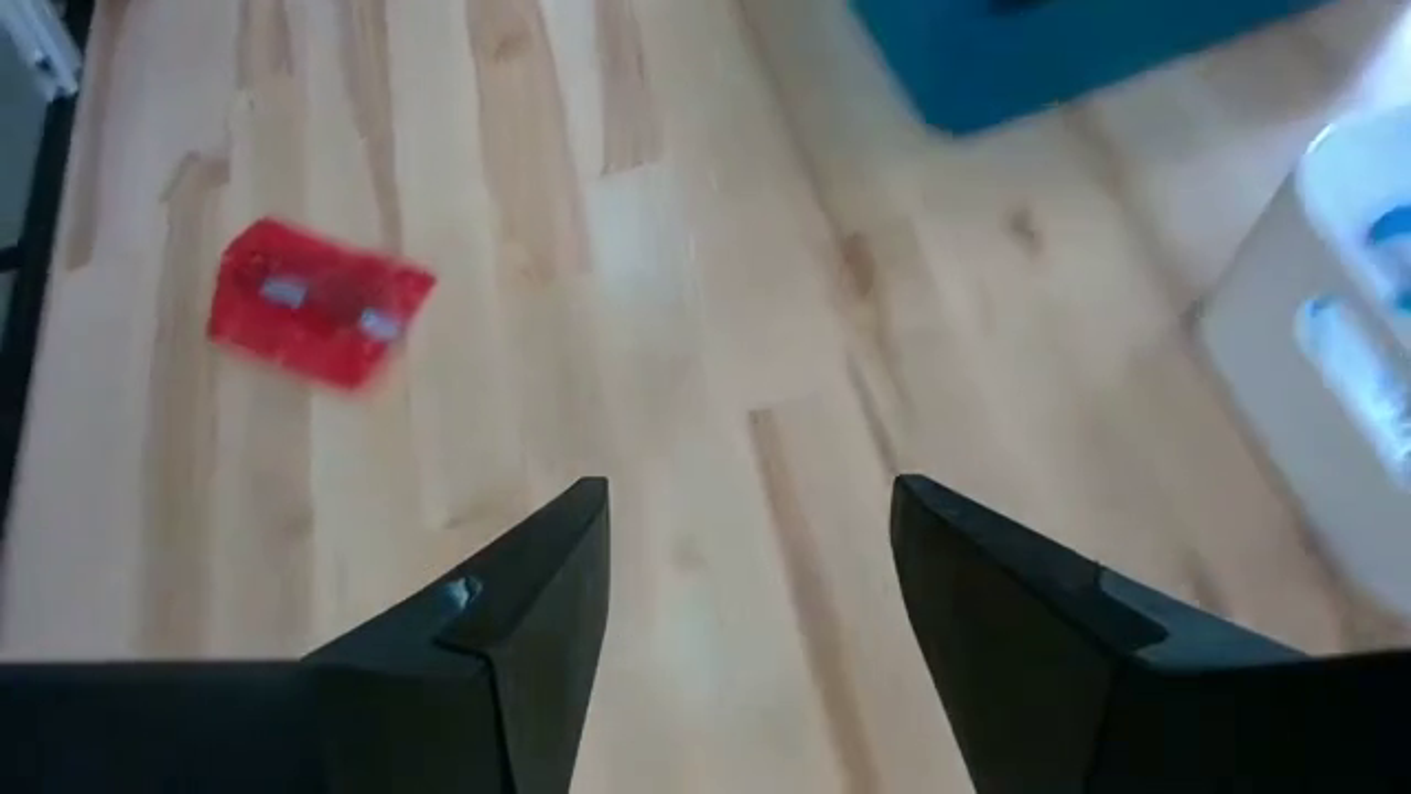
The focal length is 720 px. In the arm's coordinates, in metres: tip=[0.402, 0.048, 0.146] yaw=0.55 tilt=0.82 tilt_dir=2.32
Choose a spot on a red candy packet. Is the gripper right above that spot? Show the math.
Red candy packet: pixel (316, 301)
Spot straight below the gripper: (823, 634)
Offset right in the picture ~ -0.211 m
Offset up in the picture ~ 0.141 m
Picture right, in the arm's axes = (cos(yaw), sin(yaw)) = (cos(0.55), sin(0.55)) = (0.853, 0.523)
Picture up, in the arm's axes = (-sin(yaw), cos(yaw)) = (-0.523, 0.853)
Move = offset right * picture right + offset up * picture up = -0.211 * (0.853, 0.523) + 0.141 * (-0.523, 0.853) = (-0.254, 0.010) m
Goal = tip + move = (0.402, 0.048) + (-0.254, 0.010) = (0.148, 0.058) m
Length of the move = sqrt((-0.254)**2 + 0.010**2) = 0.254 m
Lined up (within 0.02 m)? 0.254 >= 0.02, so no
